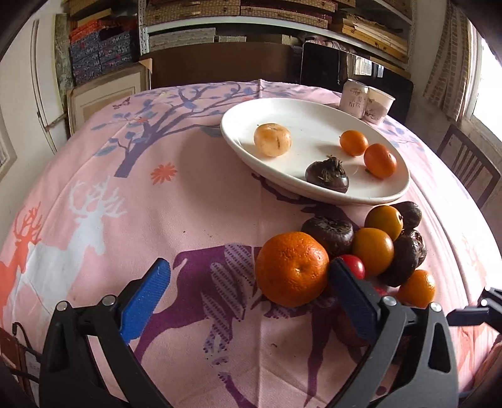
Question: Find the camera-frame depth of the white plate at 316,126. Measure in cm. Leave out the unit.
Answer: 29.1

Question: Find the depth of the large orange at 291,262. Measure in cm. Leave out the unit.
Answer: 9.8

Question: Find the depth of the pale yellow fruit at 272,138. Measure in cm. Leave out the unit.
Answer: 18.9

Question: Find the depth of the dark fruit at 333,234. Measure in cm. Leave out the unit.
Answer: 12.3

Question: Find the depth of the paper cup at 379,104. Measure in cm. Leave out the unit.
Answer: 32.5

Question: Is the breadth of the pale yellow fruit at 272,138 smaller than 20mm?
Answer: no

